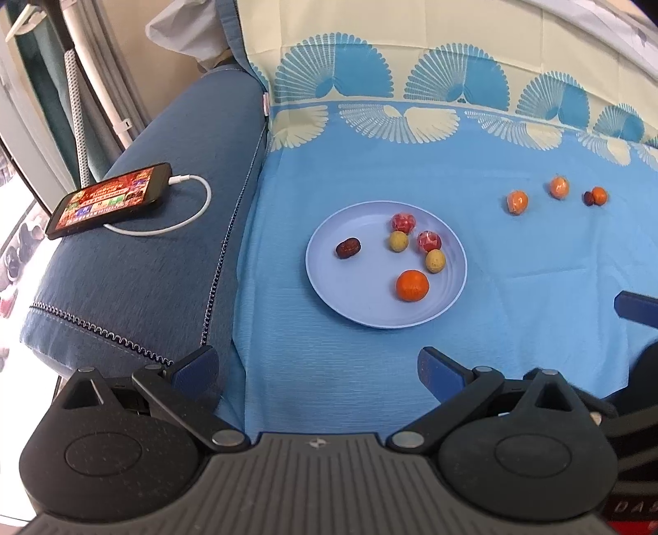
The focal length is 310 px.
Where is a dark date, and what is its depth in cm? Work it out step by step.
Position in the image: (348, 247)
Opposite edges: (336, 255), (359, 242)
Size in the image = √((359 − 336)² + (255 − 242)²) = 26 px
Real size ≈ 3.4 cm
Depth = focal length × real size ÷ size in the image = 310 × 3.4 ÷ 26 = 40.5 cm
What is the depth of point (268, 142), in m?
0.598
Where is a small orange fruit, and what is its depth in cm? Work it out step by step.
Position in the image: (412, 287)
Opposite edges: (395, 285), (429, 285)
Size in the image = 429 − 395 = 34 px
Real size ≈ 3.9 cm
Depth = focal length × real size ÷ size in the image = 310 × 3.9 ÷ 34 = 35.6 cm
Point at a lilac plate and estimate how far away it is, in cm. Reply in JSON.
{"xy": [357, 287], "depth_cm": 36.5}
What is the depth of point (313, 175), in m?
0.519
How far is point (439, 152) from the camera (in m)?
0.525
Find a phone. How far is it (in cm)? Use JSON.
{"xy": [122, 197], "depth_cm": 26.3}
